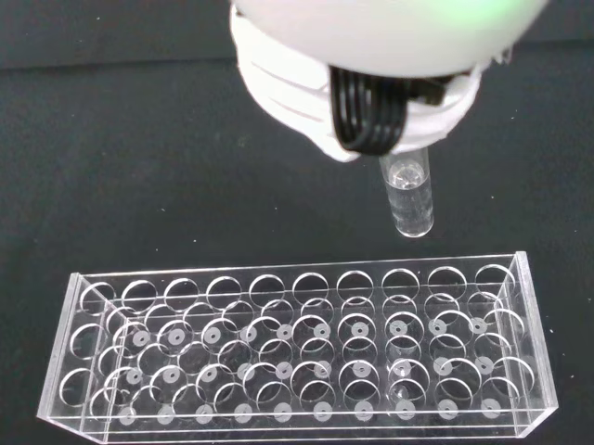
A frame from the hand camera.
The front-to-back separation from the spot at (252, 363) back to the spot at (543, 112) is eight centimetres.
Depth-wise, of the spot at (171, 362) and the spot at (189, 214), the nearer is the spot at (171, 362).
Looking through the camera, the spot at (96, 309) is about thirty-four centimetres away.
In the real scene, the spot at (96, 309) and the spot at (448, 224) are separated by twenty-three centimetres, point to point.
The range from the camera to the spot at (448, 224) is thirty-nine centimetres.
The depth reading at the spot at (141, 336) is thirty-seven centimetres.
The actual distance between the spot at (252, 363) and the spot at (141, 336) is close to eight centimetres.
